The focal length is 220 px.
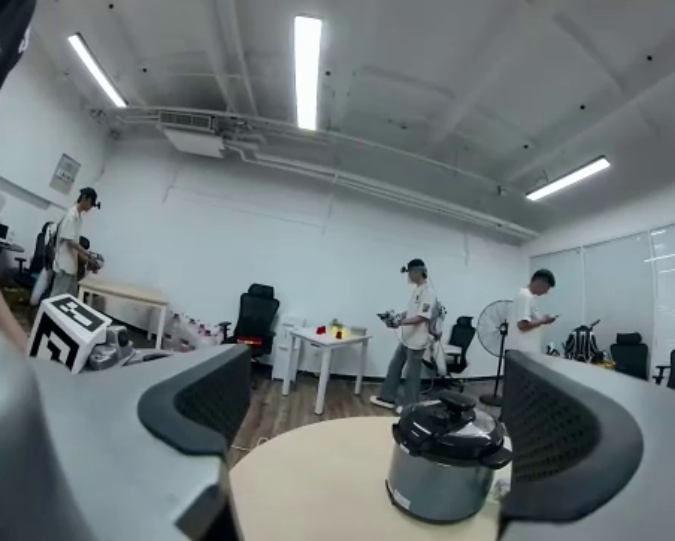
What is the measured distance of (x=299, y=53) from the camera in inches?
50.09

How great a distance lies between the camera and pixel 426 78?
2016 mm

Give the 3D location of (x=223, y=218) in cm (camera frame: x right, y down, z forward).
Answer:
(-176.7, -75.3, 329.7)

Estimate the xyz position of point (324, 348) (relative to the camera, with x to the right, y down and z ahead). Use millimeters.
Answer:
(-138, 790, 2257)

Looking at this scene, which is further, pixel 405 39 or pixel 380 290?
pixel 380 290

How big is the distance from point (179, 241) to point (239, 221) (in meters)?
1.001

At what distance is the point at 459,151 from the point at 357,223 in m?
2.142

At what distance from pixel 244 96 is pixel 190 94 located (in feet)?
3.177

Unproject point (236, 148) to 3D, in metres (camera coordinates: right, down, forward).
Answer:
(-1.485, -1.681, 2.871)

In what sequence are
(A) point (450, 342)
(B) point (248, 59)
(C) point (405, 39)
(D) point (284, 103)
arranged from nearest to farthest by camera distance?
(C) point (405, 39) < (B) point (248, 59) < (D) point (284, 103) < (A) point (450, 342)

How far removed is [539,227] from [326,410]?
469.0 cm

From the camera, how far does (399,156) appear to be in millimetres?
3407

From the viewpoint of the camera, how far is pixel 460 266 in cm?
355.5

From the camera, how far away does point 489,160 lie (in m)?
3.066

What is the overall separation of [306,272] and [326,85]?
259.4cm

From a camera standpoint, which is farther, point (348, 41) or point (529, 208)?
point (529, 208)

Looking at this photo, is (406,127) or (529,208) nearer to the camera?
(406,127)

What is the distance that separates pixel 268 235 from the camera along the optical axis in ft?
10.949

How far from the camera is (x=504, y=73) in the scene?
1555mm

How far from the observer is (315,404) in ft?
7.304

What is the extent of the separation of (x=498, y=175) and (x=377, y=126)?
2.382 meters

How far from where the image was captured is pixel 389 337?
3331 mm

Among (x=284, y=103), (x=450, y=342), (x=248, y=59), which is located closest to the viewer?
(x=248, y=59)
